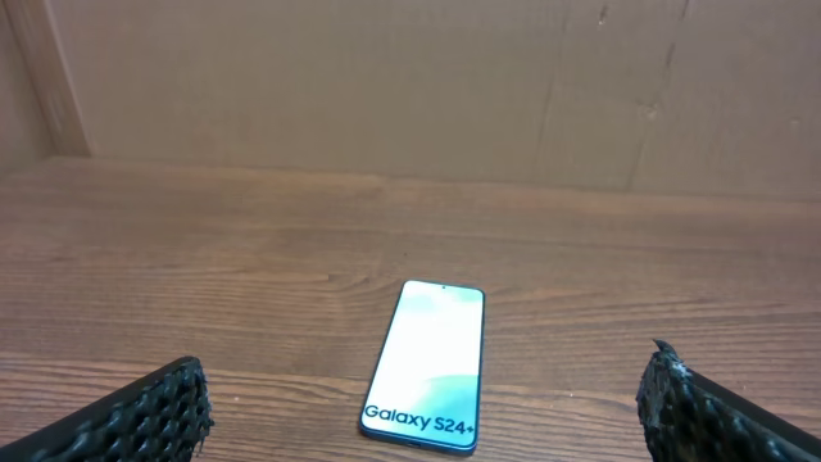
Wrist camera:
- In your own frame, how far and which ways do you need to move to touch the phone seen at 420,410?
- 0.6 cm to the right, 15.0 cm down and 12.1 cm forward
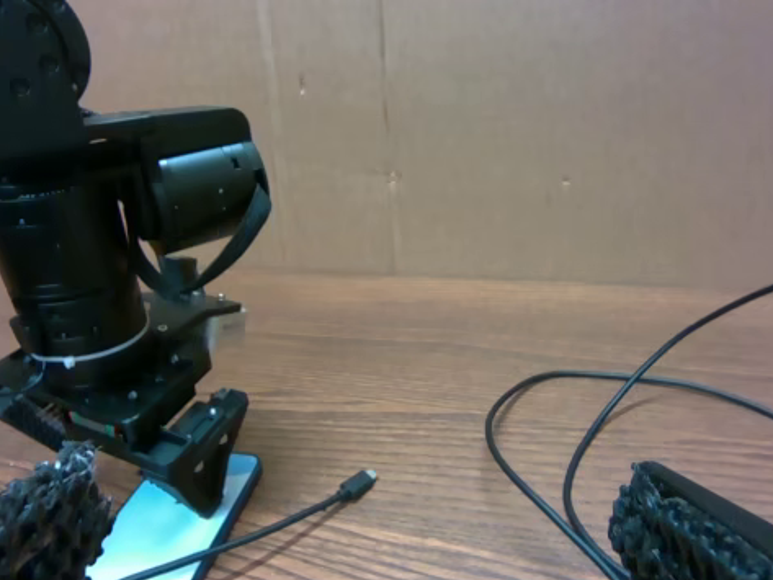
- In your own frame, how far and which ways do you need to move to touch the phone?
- 12.6 cm to the left, 18.7 cm down and 15.1 cm forward
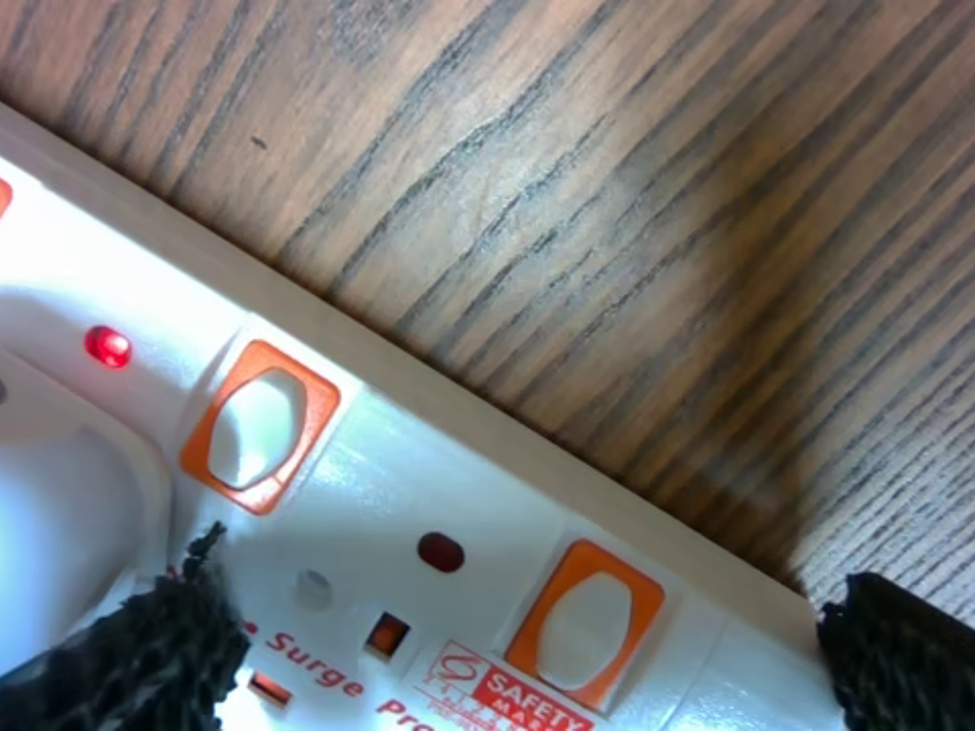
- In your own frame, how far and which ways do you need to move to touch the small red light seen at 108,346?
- 6.0 cm to the left, 3.6 cm up and 1.0 cm forward
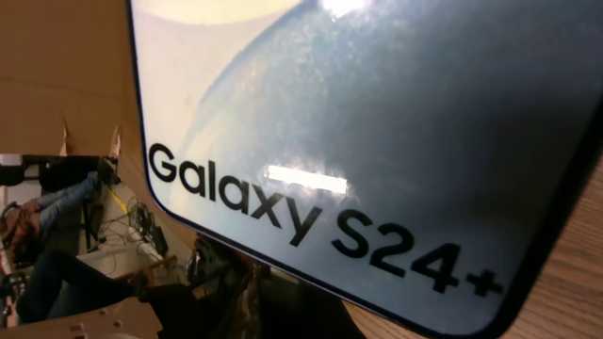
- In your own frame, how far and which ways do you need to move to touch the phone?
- 1.1 cm to the right, 5.8 cm up and 3.0 cm back
